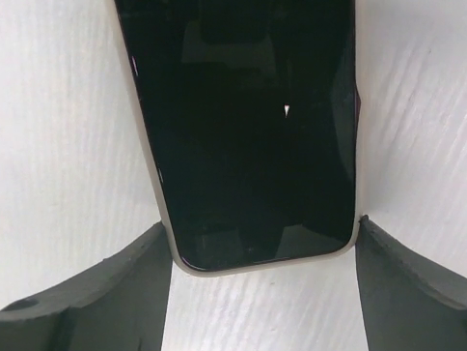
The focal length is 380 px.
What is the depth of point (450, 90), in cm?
13.2
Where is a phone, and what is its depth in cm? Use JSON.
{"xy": [238, 35], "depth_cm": 10.7}
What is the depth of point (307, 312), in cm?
18.2
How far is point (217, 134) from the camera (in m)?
0.119
